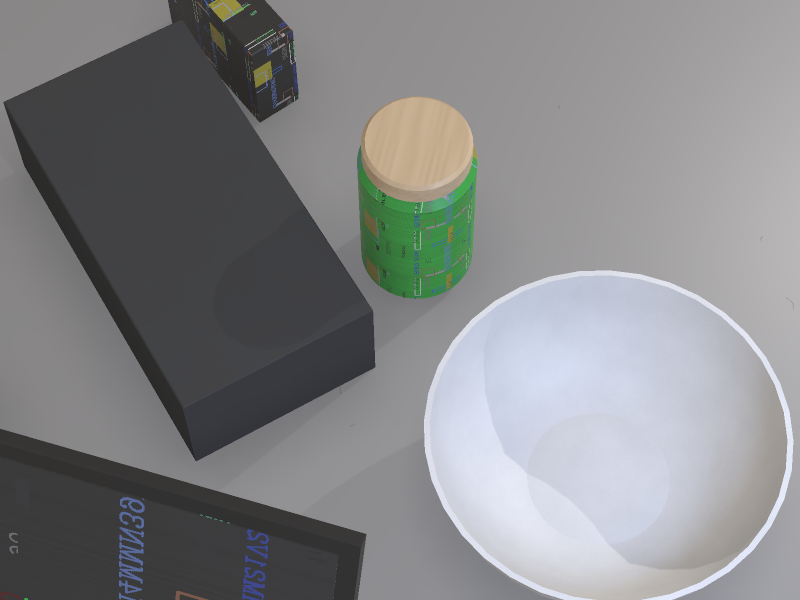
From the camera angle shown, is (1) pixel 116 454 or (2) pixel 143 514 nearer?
(2) pixel 143 514

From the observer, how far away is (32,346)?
3.549ft

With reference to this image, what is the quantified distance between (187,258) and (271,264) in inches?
1.77

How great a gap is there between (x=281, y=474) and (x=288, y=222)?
5.34 inches

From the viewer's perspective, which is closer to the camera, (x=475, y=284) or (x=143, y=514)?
(x=143, y=514)

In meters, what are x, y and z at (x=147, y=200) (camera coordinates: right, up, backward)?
(-0.136, 0.054, -1.046)

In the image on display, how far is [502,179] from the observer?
1132 millimetres

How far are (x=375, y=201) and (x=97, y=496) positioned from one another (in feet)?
0.84

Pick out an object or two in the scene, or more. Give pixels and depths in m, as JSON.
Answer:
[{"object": "box", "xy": [193, 238], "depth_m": 1.035}, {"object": "jar", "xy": [417, 197], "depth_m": 0.997}]

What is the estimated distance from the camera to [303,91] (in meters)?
1.16

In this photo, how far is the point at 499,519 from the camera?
101.6 cm

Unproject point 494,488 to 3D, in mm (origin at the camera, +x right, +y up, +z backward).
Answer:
(50, -100, -1028)

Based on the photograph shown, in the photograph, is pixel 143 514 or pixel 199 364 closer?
pixel 143 514

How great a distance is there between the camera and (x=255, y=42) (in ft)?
3.59

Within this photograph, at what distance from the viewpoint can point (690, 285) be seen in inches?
43.20

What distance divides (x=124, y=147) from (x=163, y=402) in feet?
0.46

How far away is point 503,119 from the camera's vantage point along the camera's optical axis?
45.33 inches

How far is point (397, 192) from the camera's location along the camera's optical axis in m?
1.00
